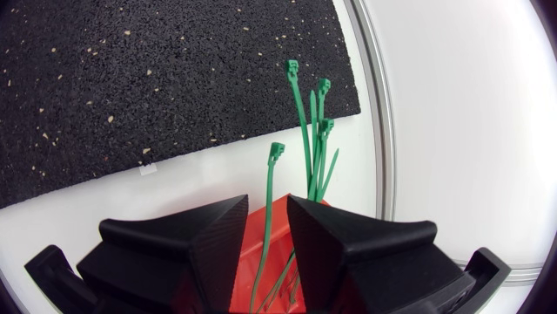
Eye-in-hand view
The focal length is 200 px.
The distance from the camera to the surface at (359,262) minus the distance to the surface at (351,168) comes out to -27.7 centimetres.
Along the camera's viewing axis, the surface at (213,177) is 17.3 centimetres out.
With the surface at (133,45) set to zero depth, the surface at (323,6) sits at 14.1 centimetres.
